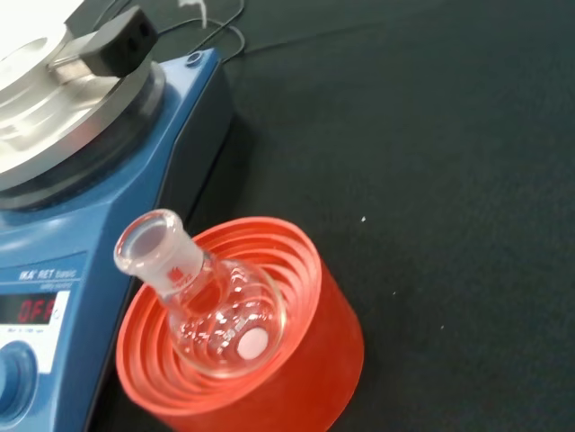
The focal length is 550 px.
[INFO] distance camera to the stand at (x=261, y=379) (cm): 19.4
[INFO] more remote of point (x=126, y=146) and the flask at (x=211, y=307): point (x=126, y=146)
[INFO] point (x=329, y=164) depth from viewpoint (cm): 33.6
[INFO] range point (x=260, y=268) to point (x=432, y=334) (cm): 7.7
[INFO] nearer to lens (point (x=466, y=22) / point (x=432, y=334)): point (x=432, y=334)
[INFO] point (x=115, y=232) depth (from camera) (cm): 28.5
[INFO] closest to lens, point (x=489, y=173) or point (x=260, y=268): point (x=260, y=268)
